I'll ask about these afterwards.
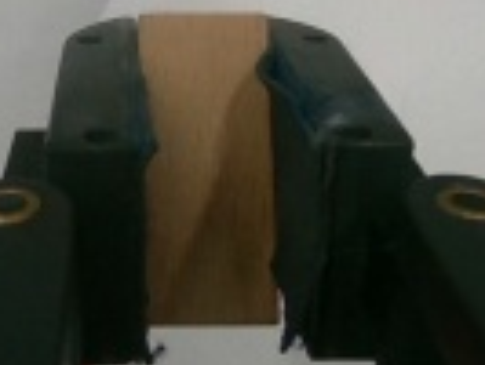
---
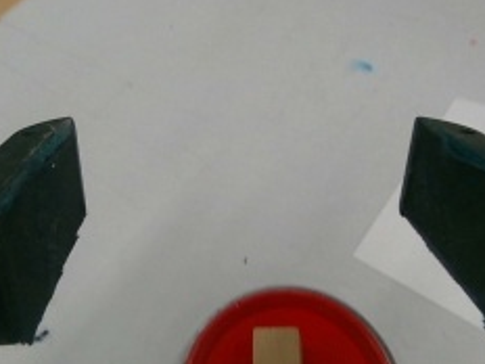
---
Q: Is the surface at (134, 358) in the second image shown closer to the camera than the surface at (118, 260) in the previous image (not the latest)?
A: no
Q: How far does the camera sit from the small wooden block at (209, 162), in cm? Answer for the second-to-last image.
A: 10.0 cm
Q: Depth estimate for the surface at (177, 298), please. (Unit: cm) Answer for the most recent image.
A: 20.0 cm
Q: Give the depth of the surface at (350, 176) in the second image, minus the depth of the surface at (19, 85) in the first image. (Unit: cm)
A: 3.3 cm
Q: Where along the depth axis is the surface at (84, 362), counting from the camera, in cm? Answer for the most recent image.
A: 19.1 cm
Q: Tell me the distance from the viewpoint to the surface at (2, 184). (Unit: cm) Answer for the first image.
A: 7.9 cm
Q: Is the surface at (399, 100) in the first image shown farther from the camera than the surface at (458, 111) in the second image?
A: no
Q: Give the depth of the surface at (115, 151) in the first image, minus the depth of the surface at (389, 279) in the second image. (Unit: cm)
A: -11.1 cm
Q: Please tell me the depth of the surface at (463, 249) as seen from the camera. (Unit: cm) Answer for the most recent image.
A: 9.2 cm
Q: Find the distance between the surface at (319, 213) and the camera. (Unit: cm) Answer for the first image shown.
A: 8.6 cm
